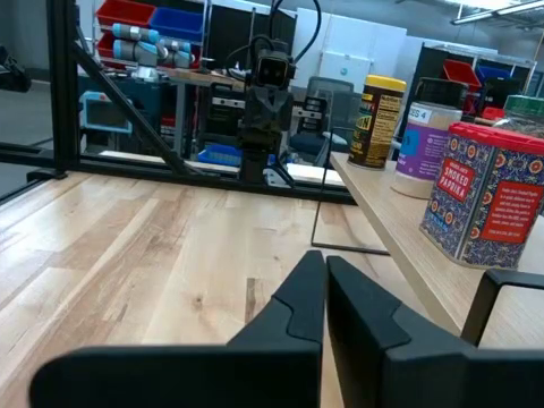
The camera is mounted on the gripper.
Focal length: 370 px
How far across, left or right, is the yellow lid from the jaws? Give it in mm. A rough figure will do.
90 millimetres right

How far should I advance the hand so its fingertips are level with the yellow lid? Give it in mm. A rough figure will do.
351 millimetres

